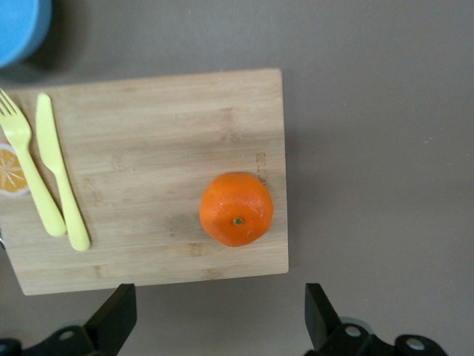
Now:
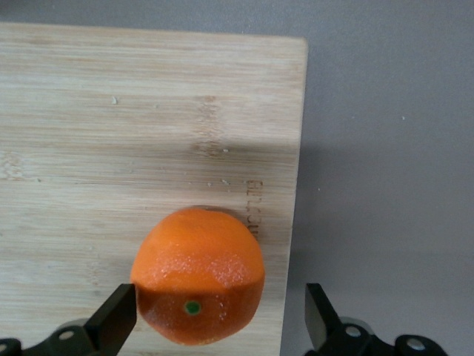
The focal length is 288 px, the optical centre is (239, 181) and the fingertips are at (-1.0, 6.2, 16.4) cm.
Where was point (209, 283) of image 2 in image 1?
[245, 208]
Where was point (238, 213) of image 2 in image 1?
[252, 173]
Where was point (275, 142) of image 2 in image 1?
[269, 129]
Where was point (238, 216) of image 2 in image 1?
[253, 175]
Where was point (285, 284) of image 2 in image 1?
[286, 214]
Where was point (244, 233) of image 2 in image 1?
[258, 183]
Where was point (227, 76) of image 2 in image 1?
[237, 95]
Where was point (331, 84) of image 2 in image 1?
[299, 90]
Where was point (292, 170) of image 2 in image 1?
[281, 145]
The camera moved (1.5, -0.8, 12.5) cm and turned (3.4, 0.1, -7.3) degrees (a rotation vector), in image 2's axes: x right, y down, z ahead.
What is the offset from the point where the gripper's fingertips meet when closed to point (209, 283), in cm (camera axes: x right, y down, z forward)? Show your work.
Match in image 1: (245, 208)
Lens distortion: small
Without the rotation = (245, 208) rotated by (-3.4, -0.1, 7.3) degrees = (240, 226)
Disparity in y = 226 - 283 = -57 px
Pixels from centre = 226 - 181 = 45 px
Depth = (focal length * move down - pixels from centre * move ahead) / disparity = (288 * (-0.8) - 45 * 12.5) / (-57) = (-230.4 - 562.5) / (-57) = -792.9 / (-57) = 13.9 cm
Right of the camera = (x - centre x) * depth / focal length = (209 - 239) * 13.9 / 288 = -1.4 cm
Down from the camera = (y - centre y) * depth / focal length = (283 - 181) * 13.9 / 288 = 4.9 cm
Offset = (right, down, depth) - fingertips = (-1.4, 4.9, 13.9) - (-1.0, 6.2, 16.4) = (-0.4, -1.3, -2.5) cm
Between the fingers? maybe
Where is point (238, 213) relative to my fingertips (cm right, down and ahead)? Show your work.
Match in image 1: (252, 173)
Lens distortion: small
Without the rotation = (252, 173) rotated by (-3.4, -0.1, 7.3) degrees = (251, 192)
Disparity in y = 192 - 213 = -21 px
Pixels from centre = 192 - 181 = 11 px
Depth = (focal length * move down - pixels from centre * move ahead) / disparity = (288 * (-0.8) - 11 * 12.5) / (-21) = (-230.4 - 137.5) / (-21) = -367.9 / (-21) = 17.5 cm
Right of the camera = (x - centre x) * depth / focal length = (238 - 239) * 17.5 / 288 = -0.1 cm
Down from the camera = (y - centre y) * depth / focal length = (213 - 181) * 17.5 / 288 = 1.9 cm
Offset = (right, down, depth) - fingertips = (-0.1, 1.9, 17.5) - (-1.0, 6.2, 16.4) = (0.9, -4.3, 1.1) cm
Between the fingers? no
